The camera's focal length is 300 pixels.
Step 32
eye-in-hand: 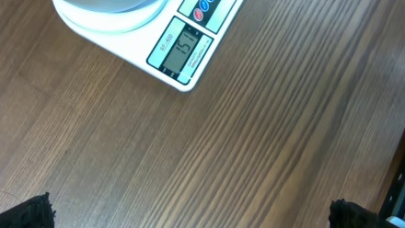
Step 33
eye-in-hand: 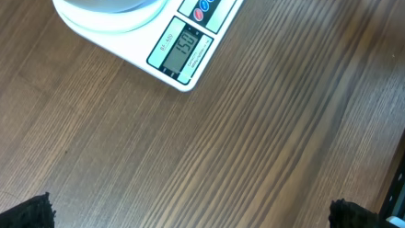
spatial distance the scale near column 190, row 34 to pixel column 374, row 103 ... 0.243 meters
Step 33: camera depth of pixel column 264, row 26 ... 0.379 meters
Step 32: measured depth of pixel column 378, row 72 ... 0.378 meters
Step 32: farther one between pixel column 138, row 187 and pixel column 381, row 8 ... Pixel column 381, row 8
